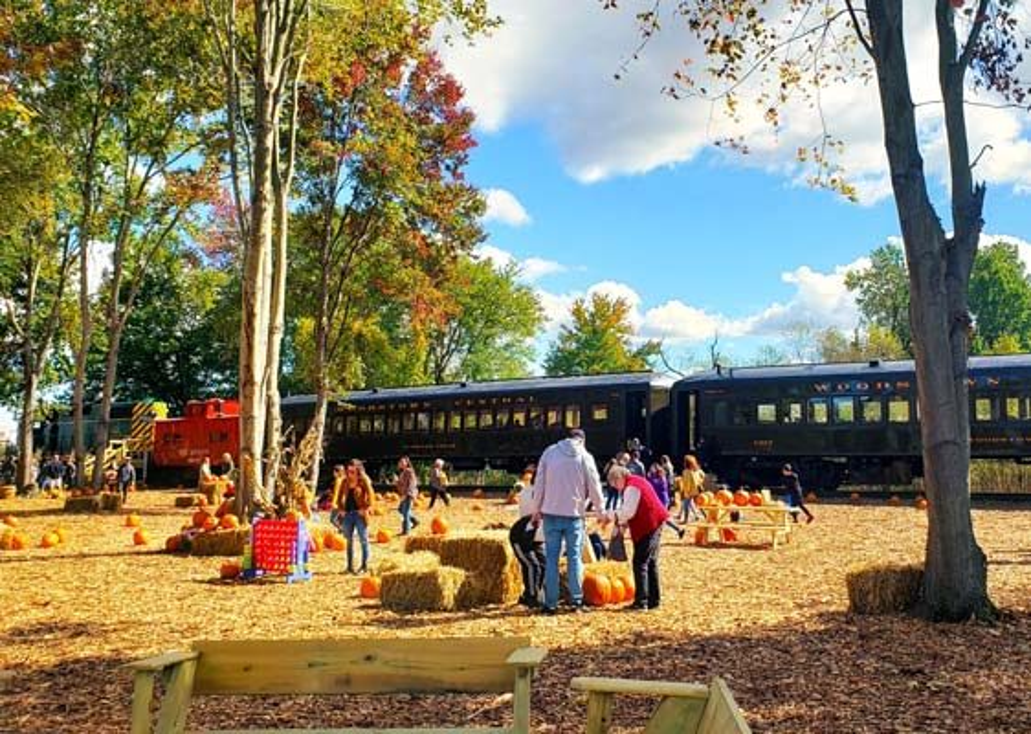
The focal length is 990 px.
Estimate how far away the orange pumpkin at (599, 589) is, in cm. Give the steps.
Edge pixels: (597, 573), (597, 606)
Physical size ~ 32.1 cm
Size in pixels = 606 - 573 = 33 px
Distance from the camera = focal length * physical size / size in pixels = 990 * 32.1 / 33 = 963.0 cm
